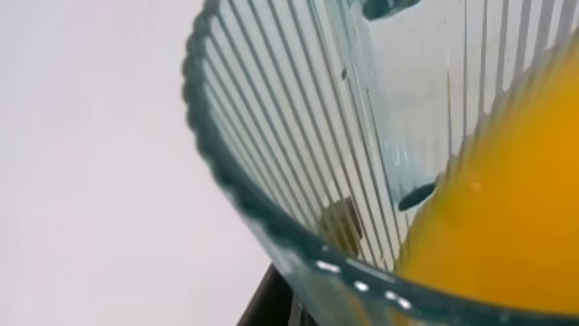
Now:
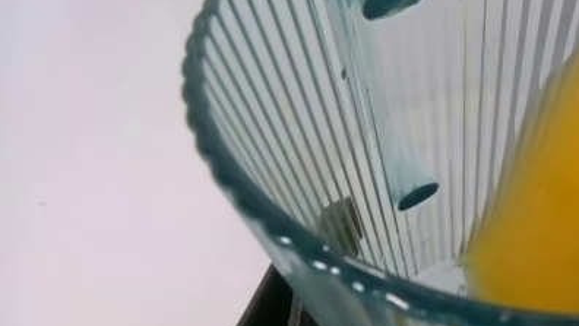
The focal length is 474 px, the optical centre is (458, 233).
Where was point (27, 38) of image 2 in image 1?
out of view
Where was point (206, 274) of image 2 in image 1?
[101, 317]
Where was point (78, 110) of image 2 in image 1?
out of view
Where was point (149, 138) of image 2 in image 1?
[66, 156]
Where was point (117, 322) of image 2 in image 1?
out of view
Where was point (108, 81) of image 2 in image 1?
[30, 87]
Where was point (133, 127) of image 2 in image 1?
[49, 142]
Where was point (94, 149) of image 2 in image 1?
out of view
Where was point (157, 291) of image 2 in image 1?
out of view
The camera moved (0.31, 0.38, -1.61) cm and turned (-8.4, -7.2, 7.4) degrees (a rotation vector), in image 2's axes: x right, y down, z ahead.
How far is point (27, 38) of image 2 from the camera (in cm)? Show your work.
In image 1: out of view, so can't triangulate
Depth ≈ 30.0 cm
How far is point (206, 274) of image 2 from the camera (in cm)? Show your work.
In image 1: (101, 317)
Lens distortion: small
Corrected for the turn = (101, 317) rotated by (8.4, 7.2, -7.4) degrees = (200, 280)
Disparity in x = 200 - 206 = -6 px, too small to triangulate
Depth ≈ 35.3 cm
